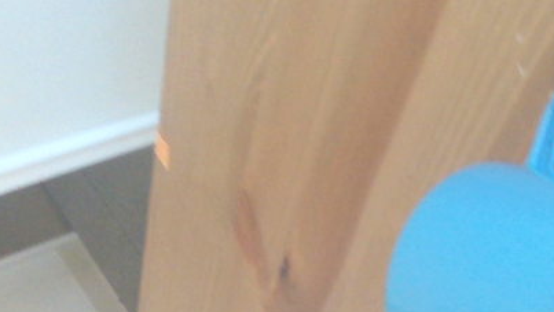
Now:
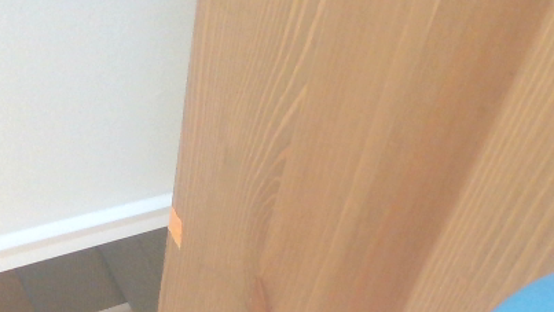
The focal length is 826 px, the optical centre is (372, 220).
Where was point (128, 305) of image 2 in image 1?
[76, 234]
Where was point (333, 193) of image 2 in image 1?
[301, 120]
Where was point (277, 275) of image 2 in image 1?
[256, 188]
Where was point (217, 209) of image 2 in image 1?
[199, 137]
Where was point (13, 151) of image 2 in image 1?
out of view
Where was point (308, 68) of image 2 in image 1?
[275, 22]
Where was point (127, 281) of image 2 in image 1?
[73, 211]
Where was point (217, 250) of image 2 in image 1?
[201, 171]
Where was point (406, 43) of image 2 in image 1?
[352, 5]
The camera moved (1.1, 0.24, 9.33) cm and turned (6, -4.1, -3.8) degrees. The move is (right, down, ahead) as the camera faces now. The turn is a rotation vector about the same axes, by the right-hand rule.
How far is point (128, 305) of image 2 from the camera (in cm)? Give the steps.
In image 1: (76, 234)
Lens distortion: small
With the camera's turn undone = (76, 234) rotated by (-6, 4.1, 3.8) degrees = (136, 302)
Shift in x = 136 − 128 = 8 px, too small to triangulate
Depth by eye ≈ 313.2 cm
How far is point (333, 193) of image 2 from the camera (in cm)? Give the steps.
In image 1: (301, 120)
Lens distortion: small
With the camera's turn undone = (301, 120) rotated by (-6, 4.1, 3.8) degrees = (364, 205)
Shift in x = 364 − 333 = 31 px
Pixels from centre = 364 − 372 = -8 px
Depth = (focal length × move right − pixels from centre × move ahead) / shift = (826 × 1.1 − (-8) × 9.33) / 31 = (908.6 − (-74.64)) / 31 = 983.24 / 31 = 31.7 cm
